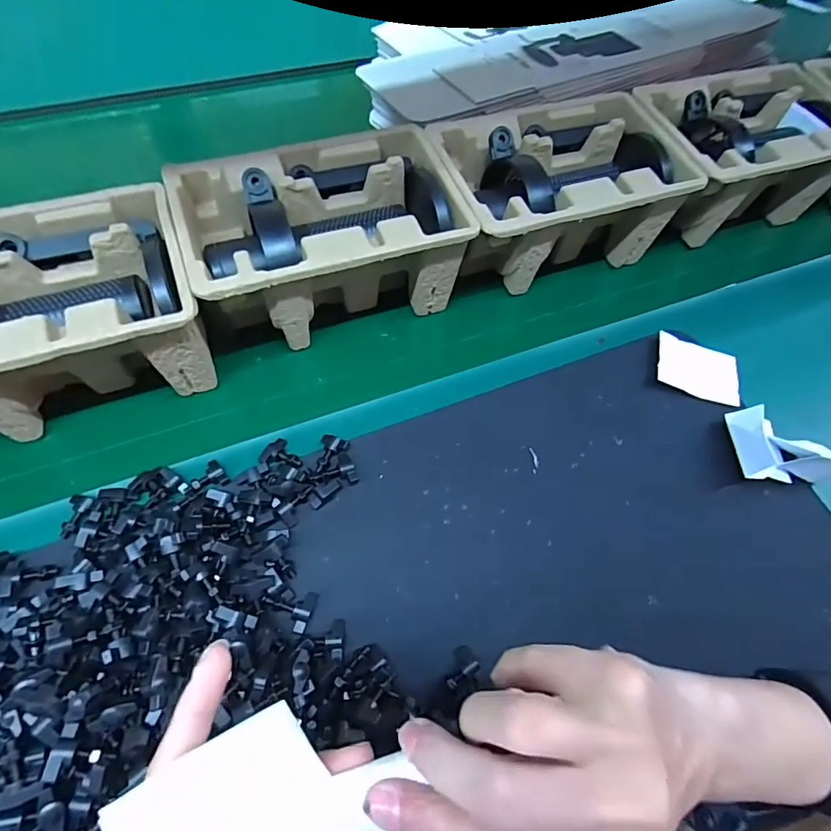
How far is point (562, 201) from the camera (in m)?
0.436
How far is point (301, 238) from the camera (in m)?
0.387
